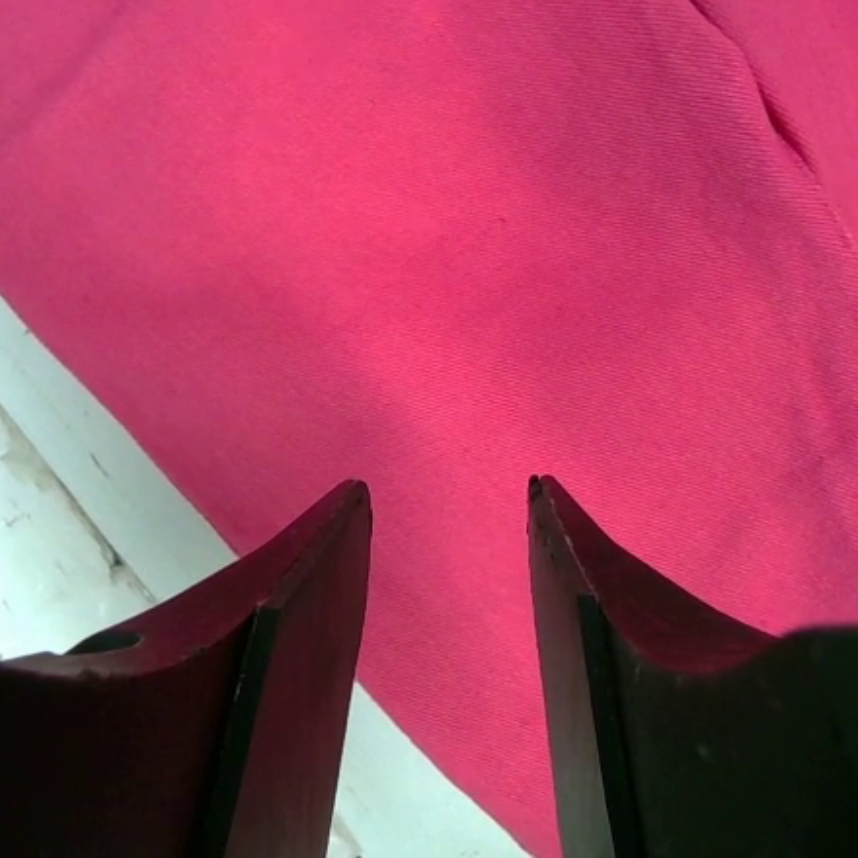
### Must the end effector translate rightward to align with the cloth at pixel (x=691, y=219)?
Yes.

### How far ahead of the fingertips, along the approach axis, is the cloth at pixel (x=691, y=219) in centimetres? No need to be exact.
12cm.

